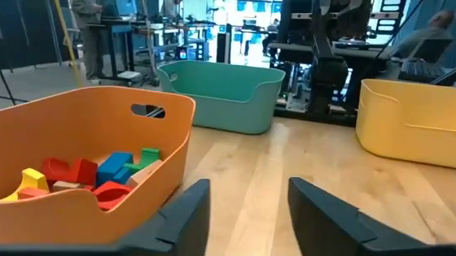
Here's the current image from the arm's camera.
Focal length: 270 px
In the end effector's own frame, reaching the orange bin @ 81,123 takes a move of 226 millimeters left, 43 millimeters down and 289 millimeters forward.
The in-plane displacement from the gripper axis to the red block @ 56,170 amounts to 227 millimeters left and 85 millimeters down.
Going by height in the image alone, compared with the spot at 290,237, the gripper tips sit higher.
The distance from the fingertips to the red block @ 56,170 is 321 millimeters.
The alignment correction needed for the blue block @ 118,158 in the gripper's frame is 165 millimeters left and 89 millimeters down.
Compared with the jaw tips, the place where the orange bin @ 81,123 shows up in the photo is higher.
